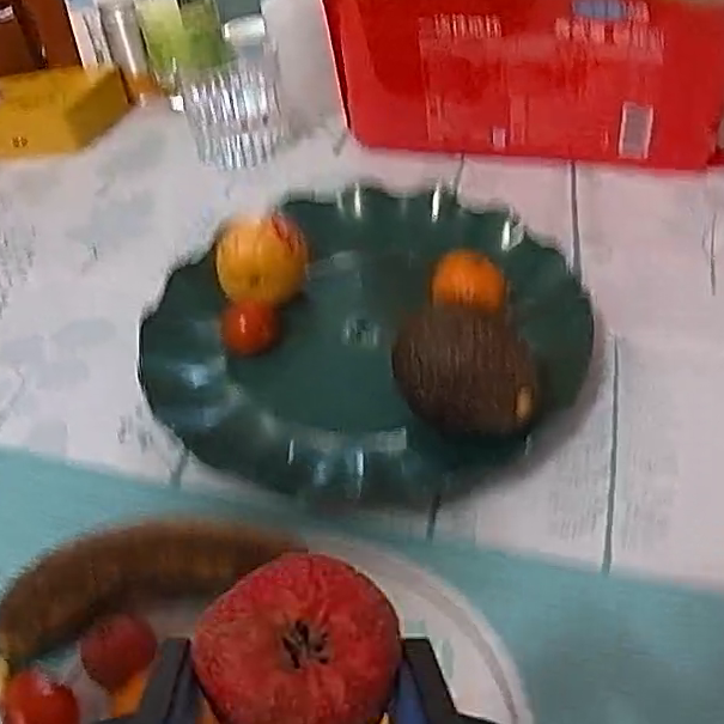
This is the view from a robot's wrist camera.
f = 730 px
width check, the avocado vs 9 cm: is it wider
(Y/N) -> N
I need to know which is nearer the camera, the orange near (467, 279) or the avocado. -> avocado
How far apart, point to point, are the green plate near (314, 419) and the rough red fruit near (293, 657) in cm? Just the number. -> 26.2
